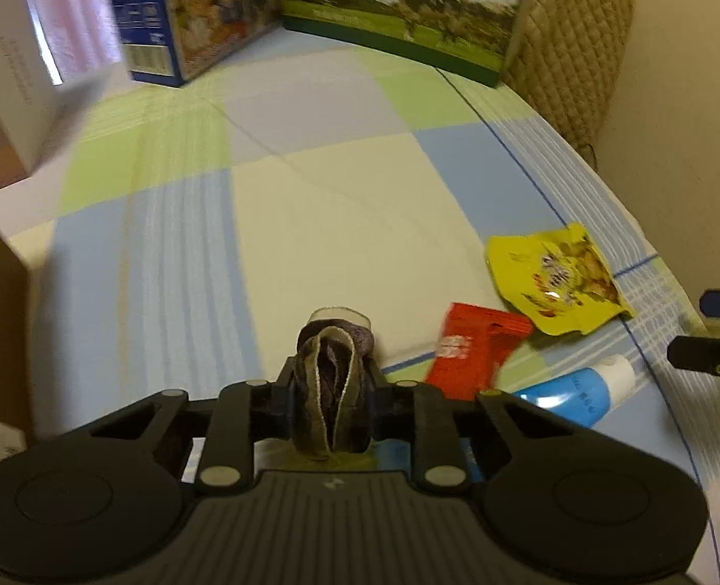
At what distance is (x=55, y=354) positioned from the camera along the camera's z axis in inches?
6.58

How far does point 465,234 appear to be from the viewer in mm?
231

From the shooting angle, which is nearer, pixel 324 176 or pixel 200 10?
pixel 324 176

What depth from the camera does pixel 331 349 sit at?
12.8 cm

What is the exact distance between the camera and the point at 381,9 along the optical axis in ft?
1.04

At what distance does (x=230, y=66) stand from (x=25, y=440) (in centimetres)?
37.0

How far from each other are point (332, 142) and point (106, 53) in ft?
3.93

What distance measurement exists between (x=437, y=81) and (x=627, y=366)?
0.30m

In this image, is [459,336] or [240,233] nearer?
[459,336]

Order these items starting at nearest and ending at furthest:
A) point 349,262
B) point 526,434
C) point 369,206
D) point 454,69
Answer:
point 526,434
point 349,262
point 369,206
point 454,69

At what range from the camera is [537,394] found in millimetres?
167

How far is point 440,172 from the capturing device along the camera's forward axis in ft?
0.85

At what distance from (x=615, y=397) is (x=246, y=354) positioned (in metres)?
0.19

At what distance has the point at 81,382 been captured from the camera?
6.41 inches

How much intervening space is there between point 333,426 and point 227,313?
10.3cm

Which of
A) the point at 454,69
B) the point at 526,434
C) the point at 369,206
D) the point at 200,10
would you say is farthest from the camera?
the point at 454,69

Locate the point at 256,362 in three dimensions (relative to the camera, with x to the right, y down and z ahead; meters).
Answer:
(-0.050, 0.035, 0.181)

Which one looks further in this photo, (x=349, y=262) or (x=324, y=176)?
(x=324, y=176)

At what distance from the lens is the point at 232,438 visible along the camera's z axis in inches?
2.86

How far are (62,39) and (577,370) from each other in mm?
1449

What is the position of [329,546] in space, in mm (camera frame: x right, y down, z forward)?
(-4, 37, 46)

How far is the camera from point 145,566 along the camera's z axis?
0.04m

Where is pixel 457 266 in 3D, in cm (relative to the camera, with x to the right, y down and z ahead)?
(5.6, -1.5, 21.8)
